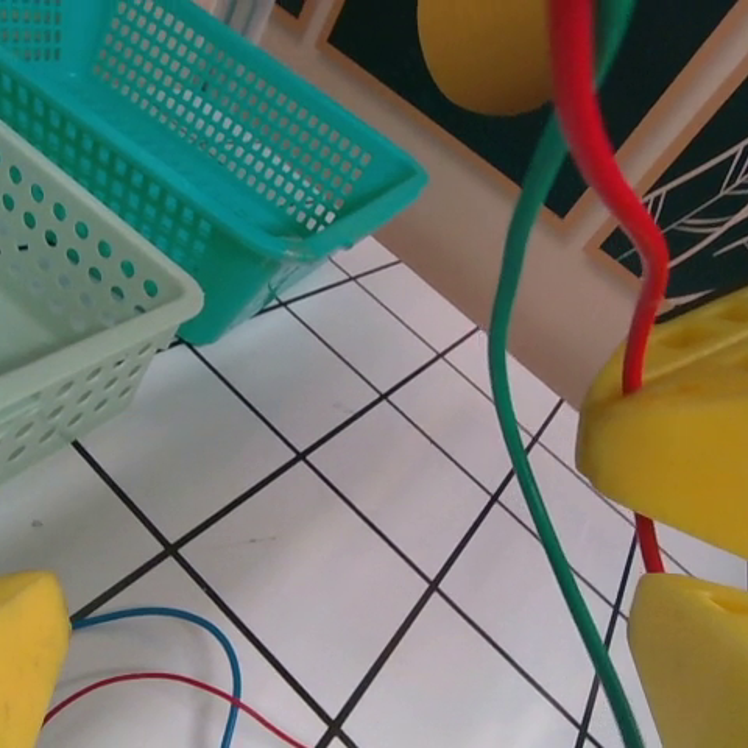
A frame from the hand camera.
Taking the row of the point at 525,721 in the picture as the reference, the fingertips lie above it.
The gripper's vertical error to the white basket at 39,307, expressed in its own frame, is 0.036 m down.
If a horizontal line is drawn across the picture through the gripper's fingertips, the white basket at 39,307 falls above it.
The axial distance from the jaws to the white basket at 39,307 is 0.228 m.
